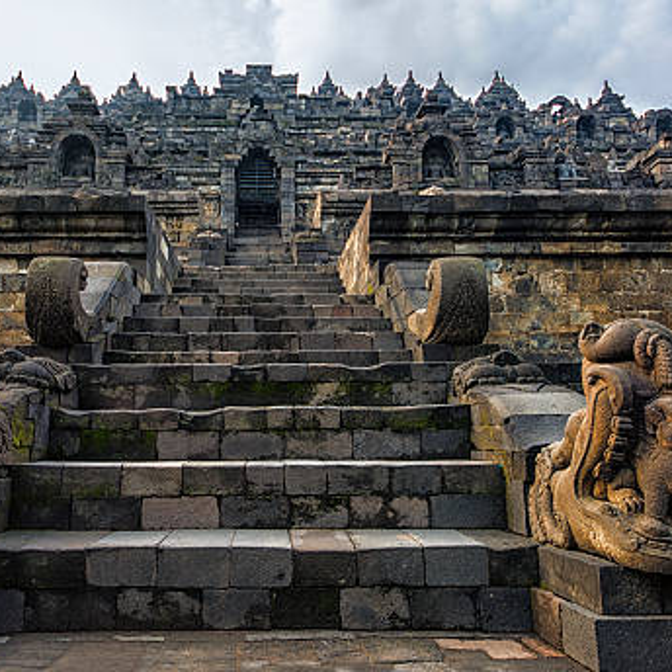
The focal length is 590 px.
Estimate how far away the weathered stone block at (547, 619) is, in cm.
328.1
